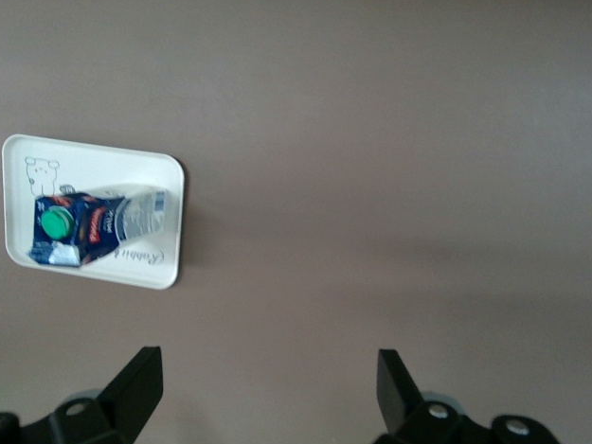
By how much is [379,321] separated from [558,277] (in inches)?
10.76

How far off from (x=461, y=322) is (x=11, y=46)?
2.711 ft

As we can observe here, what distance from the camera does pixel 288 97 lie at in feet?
1.770

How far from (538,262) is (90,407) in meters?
0.604

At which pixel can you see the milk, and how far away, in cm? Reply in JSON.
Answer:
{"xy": [88, 228], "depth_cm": 42.6}

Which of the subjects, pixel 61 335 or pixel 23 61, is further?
pixel 61 335

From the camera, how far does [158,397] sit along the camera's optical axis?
0.481 ft

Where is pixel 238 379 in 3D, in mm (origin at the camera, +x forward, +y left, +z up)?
(632, 100, -273)

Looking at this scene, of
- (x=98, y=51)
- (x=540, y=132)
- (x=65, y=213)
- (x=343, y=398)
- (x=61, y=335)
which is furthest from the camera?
(x=61, y=335)

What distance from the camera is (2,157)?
23.99 inches

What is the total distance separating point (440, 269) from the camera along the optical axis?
1.831ft

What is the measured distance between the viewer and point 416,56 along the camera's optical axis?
1.671 ft

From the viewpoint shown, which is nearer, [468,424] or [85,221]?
[468,424]

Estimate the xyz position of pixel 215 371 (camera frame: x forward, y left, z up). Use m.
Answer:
(0.635, 0.140, -0.261)

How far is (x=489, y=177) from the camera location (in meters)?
0.527

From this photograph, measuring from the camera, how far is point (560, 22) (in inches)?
18.97

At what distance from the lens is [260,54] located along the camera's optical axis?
533 millimetres

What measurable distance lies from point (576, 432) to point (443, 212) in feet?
1.382
